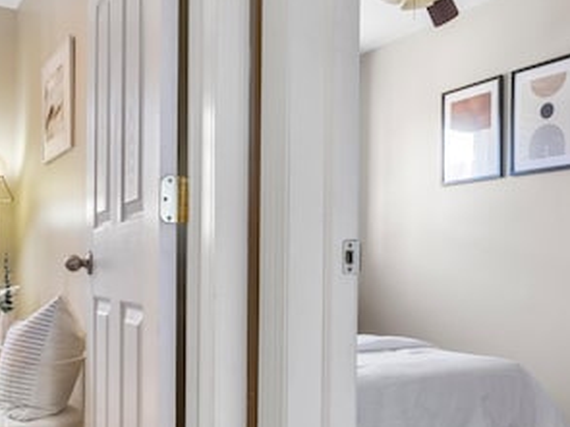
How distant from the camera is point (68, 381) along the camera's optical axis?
2.10 metres

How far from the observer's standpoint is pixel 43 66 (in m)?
3.09

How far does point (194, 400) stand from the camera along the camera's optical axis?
123cm

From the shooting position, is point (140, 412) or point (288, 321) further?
point (140, 412)

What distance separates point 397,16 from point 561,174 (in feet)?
4.74

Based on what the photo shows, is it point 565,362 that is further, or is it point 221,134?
point 565,362

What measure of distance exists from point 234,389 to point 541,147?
9.62 ft

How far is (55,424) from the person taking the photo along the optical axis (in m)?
2.04

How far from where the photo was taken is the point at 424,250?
4.37 metres

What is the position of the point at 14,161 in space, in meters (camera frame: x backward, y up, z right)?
(-3.75, 0.29, -1.56)

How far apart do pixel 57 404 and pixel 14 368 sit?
7.3 inches

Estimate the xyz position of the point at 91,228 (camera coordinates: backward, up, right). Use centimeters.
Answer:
(-192, -5, -58)

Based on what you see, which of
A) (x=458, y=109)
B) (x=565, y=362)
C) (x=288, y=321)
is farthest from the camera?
(x=458, y=109)

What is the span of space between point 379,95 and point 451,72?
676 millimetres

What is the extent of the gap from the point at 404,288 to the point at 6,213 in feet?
8.53

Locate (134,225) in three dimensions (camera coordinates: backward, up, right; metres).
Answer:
(-1.49, -0.03, -0.35)

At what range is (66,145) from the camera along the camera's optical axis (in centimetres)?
254

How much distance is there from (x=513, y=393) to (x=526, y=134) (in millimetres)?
1587

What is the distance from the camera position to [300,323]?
1.15 meters

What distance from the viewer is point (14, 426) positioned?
78.2 inches

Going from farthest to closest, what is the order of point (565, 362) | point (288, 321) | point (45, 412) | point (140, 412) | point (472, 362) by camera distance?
1. point (565, 362)
2. point (472, 362)
3. point (45, 412)
4. point (140, 412)
5. point (288, 321)

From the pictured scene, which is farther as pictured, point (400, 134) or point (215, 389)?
point (400, 134)

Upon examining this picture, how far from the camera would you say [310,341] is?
1155 mm
